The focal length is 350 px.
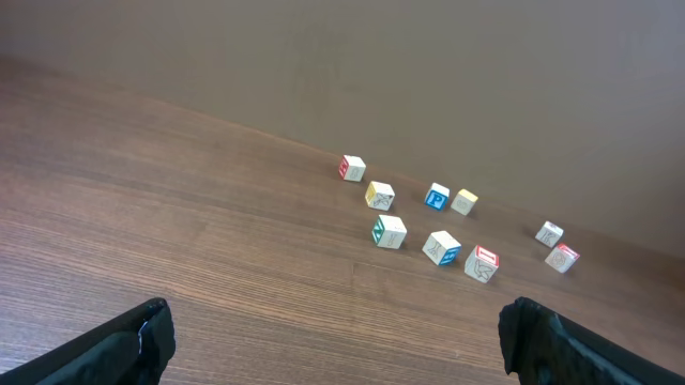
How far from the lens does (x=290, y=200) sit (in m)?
0.46

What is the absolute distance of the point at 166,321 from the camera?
0.305ft

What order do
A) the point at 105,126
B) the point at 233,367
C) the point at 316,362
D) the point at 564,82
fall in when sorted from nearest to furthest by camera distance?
the point at 233,367 → the point at 316,362 → the point at 105,126 → the point at 564,82

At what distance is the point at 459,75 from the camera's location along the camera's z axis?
564 mm

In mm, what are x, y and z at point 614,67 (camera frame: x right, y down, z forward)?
(439, -204, 558)

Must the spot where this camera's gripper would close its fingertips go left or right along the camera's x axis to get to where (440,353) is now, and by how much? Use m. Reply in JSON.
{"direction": "right", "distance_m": 0.090}

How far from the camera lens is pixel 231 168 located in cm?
47.5

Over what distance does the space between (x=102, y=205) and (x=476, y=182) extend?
0.59 meters

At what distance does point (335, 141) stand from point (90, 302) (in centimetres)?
44.2

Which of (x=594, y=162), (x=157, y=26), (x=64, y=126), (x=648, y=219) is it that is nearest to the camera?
(x=64, y=126)

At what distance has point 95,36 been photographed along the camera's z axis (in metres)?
0.53

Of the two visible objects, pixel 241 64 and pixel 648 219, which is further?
pixel 648 219

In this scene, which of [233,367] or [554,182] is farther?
[554,182]

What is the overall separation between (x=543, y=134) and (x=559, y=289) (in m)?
0.28

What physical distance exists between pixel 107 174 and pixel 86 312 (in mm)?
187

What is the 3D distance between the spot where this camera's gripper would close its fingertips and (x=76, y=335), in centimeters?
23.4

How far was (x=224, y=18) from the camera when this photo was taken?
0.52 metres

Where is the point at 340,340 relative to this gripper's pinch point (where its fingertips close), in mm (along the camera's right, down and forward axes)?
(-2, 93, 202)

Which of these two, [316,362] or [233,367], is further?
[316,362]

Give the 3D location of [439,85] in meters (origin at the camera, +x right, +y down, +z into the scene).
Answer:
(0.156, -0.179, 0.572)

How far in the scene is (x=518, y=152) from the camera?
0.64m

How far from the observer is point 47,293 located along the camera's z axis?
0.816ft

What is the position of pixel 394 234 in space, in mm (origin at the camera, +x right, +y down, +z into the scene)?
(60, 50, 425)

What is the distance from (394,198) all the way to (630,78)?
0.44 metres

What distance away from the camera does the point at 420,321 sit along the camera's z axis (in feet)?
1.14

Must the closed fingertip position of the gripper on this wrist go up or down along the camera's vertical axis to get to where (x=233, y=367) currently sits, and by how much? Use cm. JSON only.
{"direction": "down", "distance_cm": 9.2}

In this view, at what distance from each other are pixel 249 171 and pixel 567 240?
59.1cm
